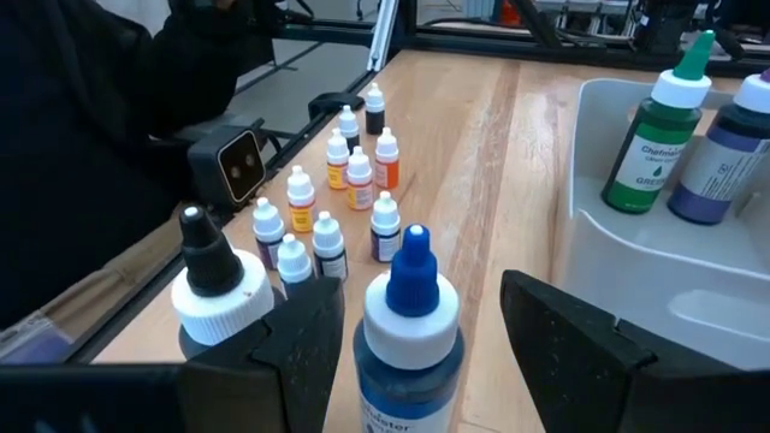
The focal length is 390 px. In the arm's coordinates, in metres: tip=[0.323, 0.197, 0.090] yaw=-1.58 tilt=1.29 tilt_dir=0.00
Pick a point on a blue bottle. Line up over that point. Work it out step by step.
Blue bottle: at (407, 331)
Where the gripper would land: (424, 284)
Gap right in the image: about -0.005 m
Gap up in the image: about -0.013 m
Image right, in the arm's axes = (cos(yaw), sin(yaw)) = (cos(-1.58), sin(-1.58)) = (-0.009, -1.000)
Image up, in the arm's axes = (-sin(yaw), cos(yaw)) = (1.000, -0.009)
Move = gap right * image right + gap up * image up = -0.005 * (-0.009, -1.000) + (-0.013) * (1.000, -0.009) = (-0.013, 0.005) m
Goal = tip + move = (0.323, 0.197) + (-0.013, 0.005) = (0.310, 0.202) m
Distance to move = sqrt((-0.013)^2 + 0.005^2) = 0.014 m
Already lined up (within 0.02 m)? 0.014 < 0.02, so yes
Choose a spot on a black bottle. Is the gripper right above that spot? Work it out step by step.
Black bottle: at (215, 289)
Where the gripper would land: (424, 284)
Gap right in the image: about -0.058 m
Gap up in the image: about -0.002 m
Image right, in the arm's axes = (cos(yaw), sin(yaw)) = (cos(-1.58), sin(-1.58)) = (-0.009, -1.000)
Image up, in the arm's axes = (-sin(yaw), cos(yaw)) = (1.000, -0.009)
Move = gap right * image right + gap up * image up = -0.058 * (-0.009, -1.000) + (-0.002) * (1.000, -0.009) = (-0.001, 0.058) m
Goal = tip + move = (0.323, 0.197) + (-0.001, 0.058) = (0.322, 0.255) m
Distance to move = sqrt((-0.001)^2 + 0.058^2) = 0.058 m
Lined up (within 0.02 m)? 0.058 >= 0.02, so no
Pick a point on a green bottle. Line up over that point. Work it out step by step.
Green bottle: at (657, 132)
Where the gripper would land: (424, 284)
Gap right in the image: about 0.161 m
Gap up in the image: about 0.152 m
Image right, in the arm's axes = (cos(yaw), sin(yaw)) = (cos(-1.58), sin(-1.58)) = (-0.009, -1.000)
Image up, in the arm's axes = (-sin(yaw), cos(yaw)) = (1.000, -0.009)
Move = gap right * image right + gap up * image up = 0.161 * (-0.009, -1.000) + 0.152 * (1.000, -0.009) = (0.151, -0.162) m
Goal = tip + move = (0.323, 0.197) + (0.151, -0.162) = (0.474, 0.035) m
Distance to move = sqrt(0.151^2 + (-0.162)^2) = 0.221 m
Already lined up (within 0.02 m)? 0.221 >= 0.02, so no
